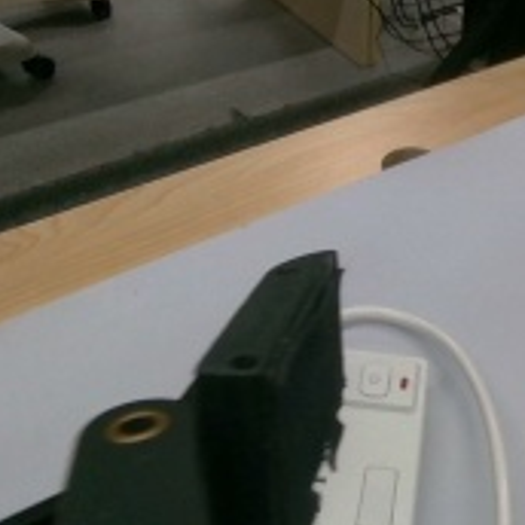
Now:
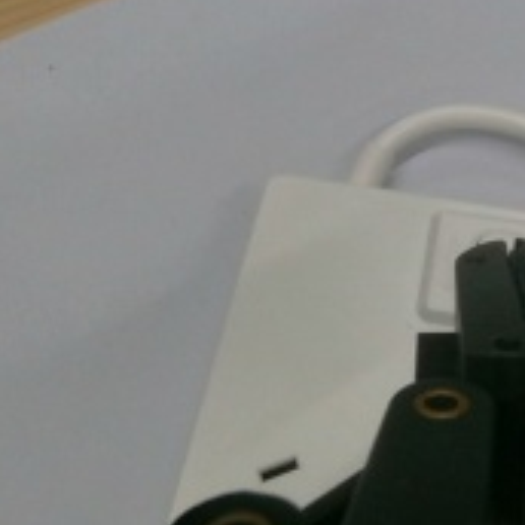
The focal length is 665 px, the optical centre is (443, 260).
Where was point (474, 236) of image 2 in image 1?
[362, 366]
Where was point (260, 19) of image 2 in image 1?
[253, 265]
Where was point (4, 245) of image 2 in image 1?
[109, 385]
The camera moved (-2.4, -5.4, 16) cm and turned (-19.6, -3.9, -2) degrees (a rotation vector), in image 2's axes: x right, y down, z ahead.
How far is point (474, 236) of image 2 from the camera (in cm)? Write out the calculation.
Same point in image 1: (362, 366)
Lens distortion: small
Corrected for the turn = (362, 366) rotated by (19.6, 3.9, 2) degrees = (408, 134)
Parallax in y = 134 - 236 = -102 px
Pixels from centre = 134 - 260 = -126 px
Depth = (focal length × move down - pixels from centre × move ahead) / parallax = (665 × (-5.4) - (-126) × 16) / (-102) = (-3591 - (-2016)) / (-102) = -1575 / (-102) = 15.4 cm
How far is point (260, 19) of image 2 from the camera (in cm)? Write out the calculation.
Same point in image 1: (253, 265)
Lens distortion: small
Corrected for the turn = (253, 265) rotated by (19.6, 3.9, 2) degrees = (296, 24)
Parallax in x = 296 - 260 = 36 px
Pixels from centre = 296 - 443 = -147 px
Depth = (focal length × move right - pixels from centre × move ahead) / parallax = (665 × (-2.4) - (-147) × 16) / 36 = (-1596 - (-2352)) / 36 = 756 / 36 = 21.0 cm
